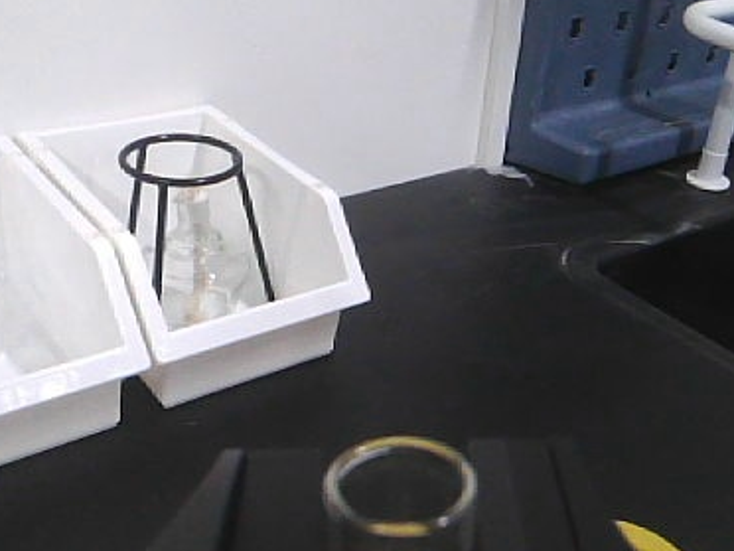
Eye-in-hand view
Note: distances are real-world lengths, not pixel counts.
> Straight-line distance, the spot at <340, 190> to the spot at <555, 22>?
270 mm
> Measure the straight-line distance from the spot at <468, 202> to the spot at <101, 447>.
462 mm
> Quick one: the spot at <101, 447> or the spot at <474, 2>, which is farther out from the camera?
the spot at <474, 2>
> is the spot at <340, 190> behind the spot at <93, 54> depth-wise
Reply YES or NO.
YES
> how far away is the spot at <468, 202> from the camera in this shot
938 mm
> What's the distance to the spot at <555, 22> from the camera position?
952 mm
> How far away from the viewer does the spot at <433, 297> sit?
781 mm
